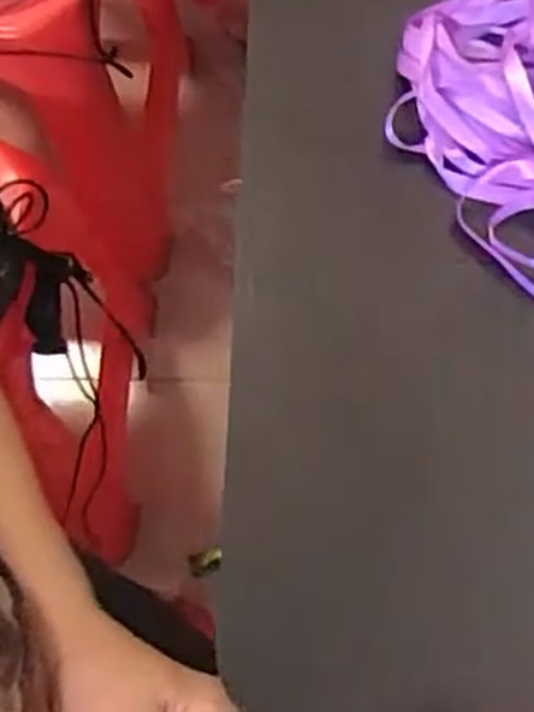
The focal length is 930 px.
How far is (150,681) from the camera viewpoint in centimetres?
40.5

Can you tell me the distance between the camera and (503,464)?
432 millimetres

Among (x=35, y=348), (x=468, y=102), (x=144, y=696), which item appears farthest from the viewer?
(x=35, y=348)

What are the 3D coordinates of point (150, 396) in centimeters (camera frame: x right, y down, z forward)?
(-15.5, 5.1, 126.0)

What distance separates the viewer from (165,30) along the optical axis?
1.42m

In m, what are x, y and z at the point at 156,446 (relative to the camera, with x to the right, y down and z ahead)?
(-0.146, 0.118, 1.268)

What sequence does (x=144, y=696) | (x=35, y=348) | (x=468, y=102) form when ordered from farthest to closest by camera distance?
1. (x=35, y=348)
2. (x=468, y=102)
3. (x=144, y=696)

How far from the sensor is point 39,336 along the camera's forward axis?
820mm

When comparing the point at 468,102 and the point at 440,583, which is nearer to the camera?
the point at 440,583

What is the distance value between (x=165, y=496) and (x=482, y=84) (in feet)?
2.98

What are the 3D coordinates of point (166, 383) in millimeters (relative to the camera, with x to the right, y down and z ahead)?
(-134, 33, 1257)

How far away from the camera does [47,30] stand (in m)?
0.89

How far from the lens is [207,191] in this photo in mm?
1281

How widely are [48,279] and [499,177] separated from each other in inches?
18.01

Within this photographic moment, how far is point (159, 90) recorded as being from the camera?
1.48m

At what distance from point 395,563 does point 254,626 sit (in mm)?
67

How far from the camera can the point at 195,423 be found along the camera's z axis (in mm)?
1258

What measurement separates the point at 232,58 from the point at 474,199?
1.07 metres

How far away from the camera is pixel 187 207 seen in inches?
50.38

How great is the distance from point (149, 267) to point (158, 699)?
898mm

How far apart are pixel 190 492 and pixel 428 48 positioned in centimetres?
89.0

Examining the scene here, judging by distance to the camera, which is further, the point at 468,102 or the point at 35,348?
the point at 35,348
